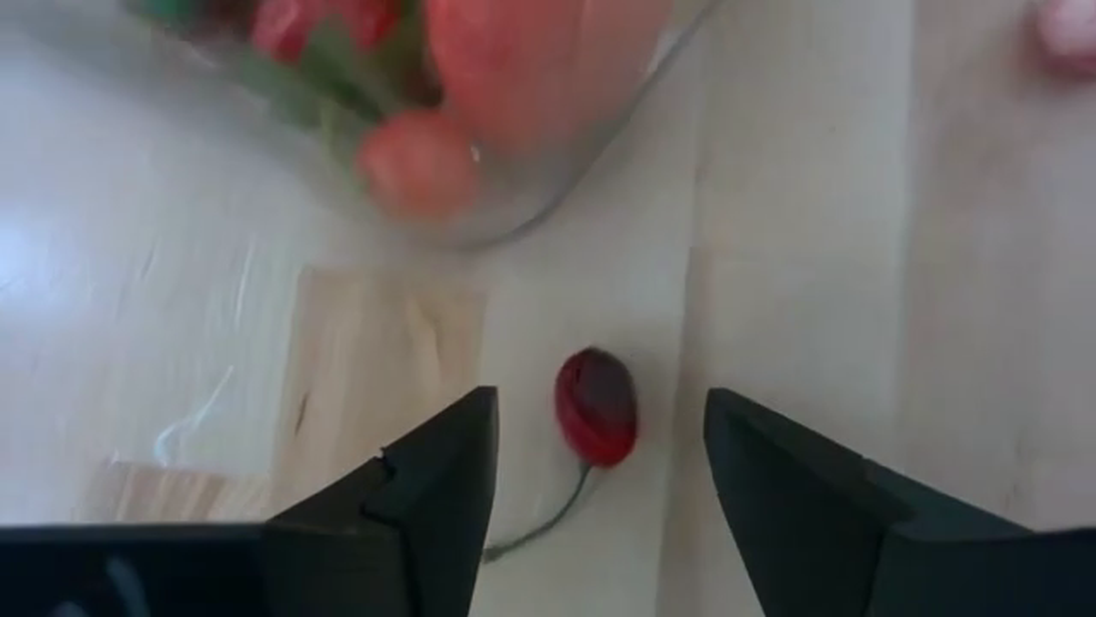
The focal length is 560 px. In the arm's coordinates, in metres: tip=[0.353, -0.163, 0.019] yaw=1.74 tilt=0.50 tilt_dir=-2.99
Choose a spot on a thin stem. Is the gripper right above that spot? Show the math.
Thin stem: pixel (567, 506)
Spot straight below the gripper: (603, 411)
Error right in the image ≈ -0.006 m
Error up in the image ≈ -0.020 m
Image right, in the arm's axes = (cos(yaw), sin(yaw)) = (cos(1.74), sin(1.74)) = (-0.168, 0.986)
Image up, in the arm's axes = (-sin(yaw), cos(yaw)) = (-0.986, -0.168)
Move = error right × image right + error up × image up = -0.006 × (-0.168, 0.986) + (-0.020) × (-0.986, -0.168) = (0.021, -0.003) m
Target = tip + move = (0.353, -0.163) + (0.021, -0.003) = (0.374, -0.166) m
Length of the move = √(0.021² + (-0.003)²) = 0.021 m
Lined up (within 0.02 m)? 0.021 ≥ 0.02, so no
